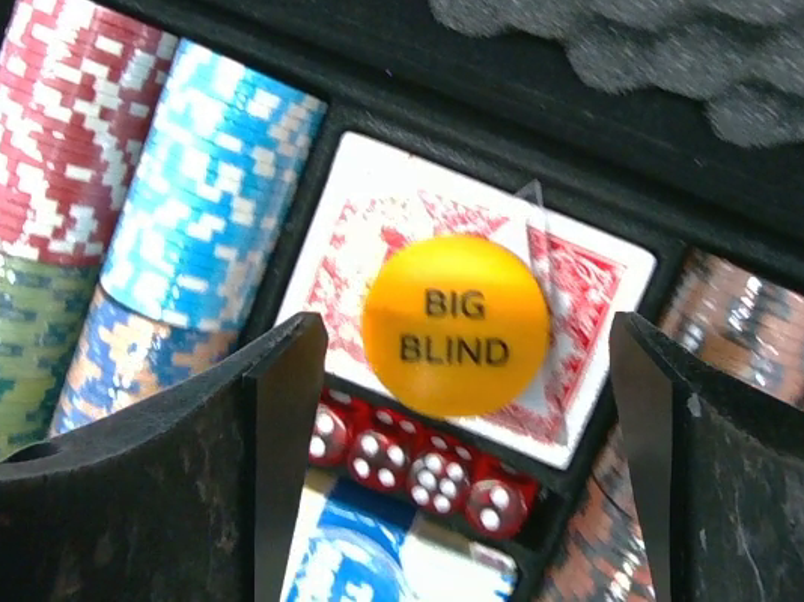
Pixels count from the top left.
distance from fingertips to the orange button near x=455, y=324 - 1.9 cm
